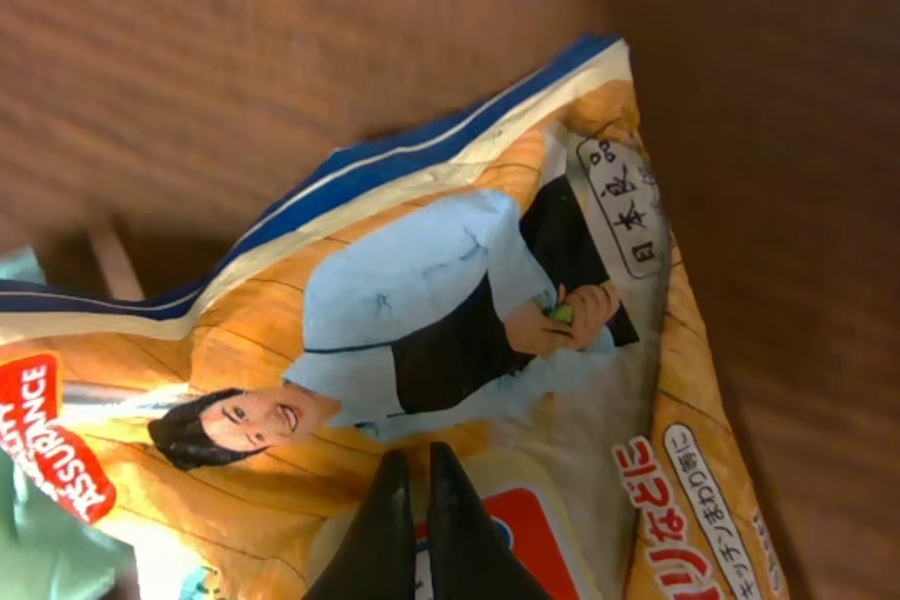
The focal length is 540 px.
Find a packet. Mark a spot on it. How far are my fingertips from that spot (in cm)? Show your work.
Where the fingertips would meet: at (400, 496), depth ≈ 9.5 cm
Packet: at (445, 300), depth ≈ 8.8 cm
Forward = object depth − fingertip depth = 8.8 − 9.5 = -0.7 cm
Right of the fingertips ≈ 0.7 cm
Down from the fingertips ≈ -3.4 cm
Total distance = √(forward² + right² + down²) = √((-0.7)² + 0.7² + (-3.4)²) = 3.5 cm
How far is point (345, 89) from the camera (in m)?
0.116
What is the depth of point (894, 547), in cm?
11.6
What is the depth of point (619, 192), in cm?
9.1
